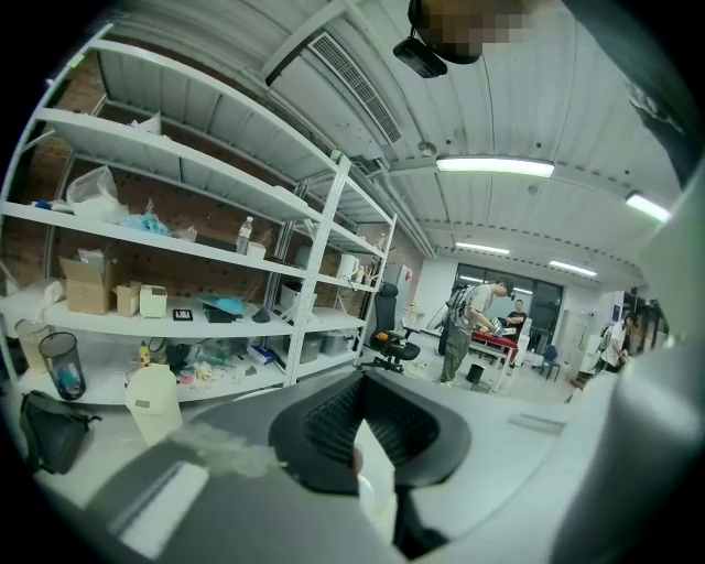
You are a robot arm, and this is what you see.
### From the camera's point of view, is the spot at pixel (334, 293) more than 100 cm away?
Yes

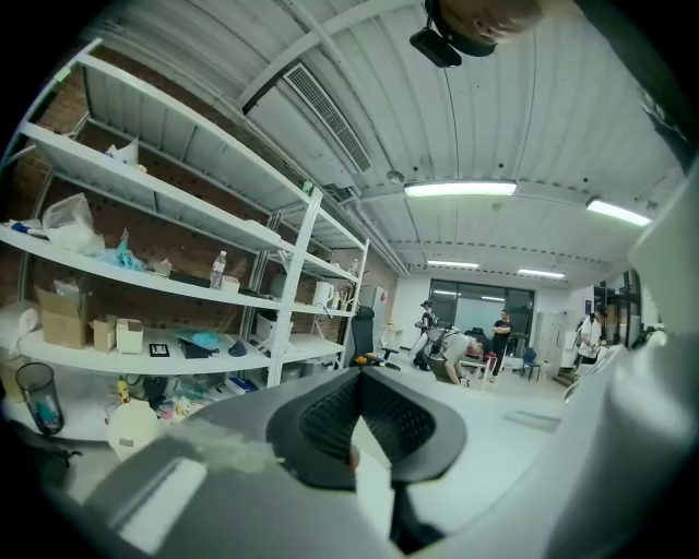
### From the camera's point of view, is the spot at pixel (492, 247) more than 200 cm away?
Yes

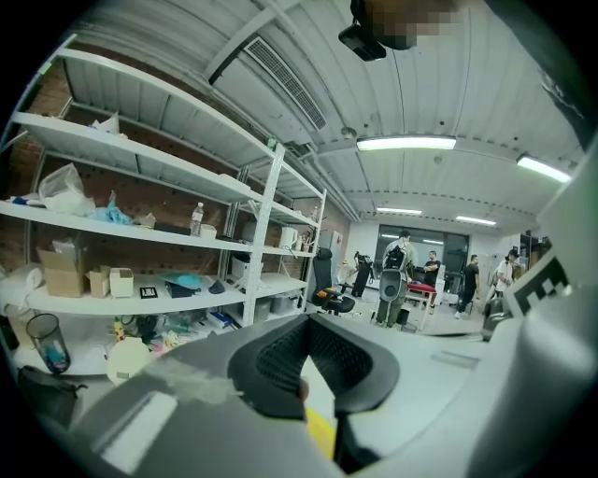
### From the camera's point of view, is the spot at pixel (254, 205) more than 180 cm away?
No

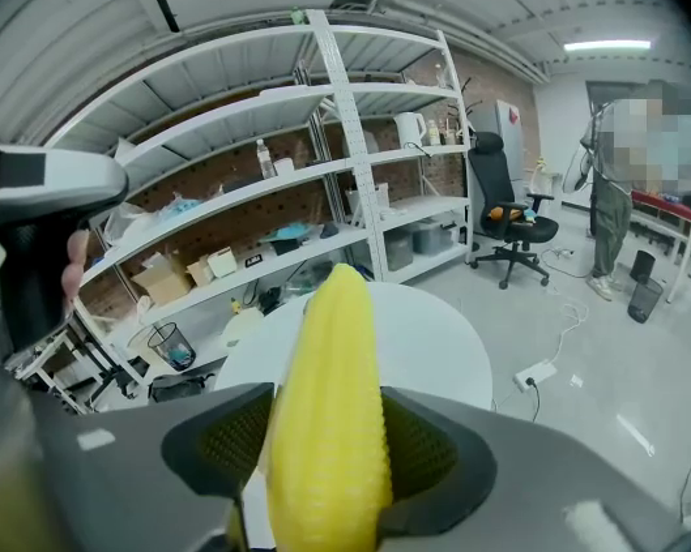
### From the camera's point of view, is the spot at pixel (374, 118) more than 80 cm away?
Yes

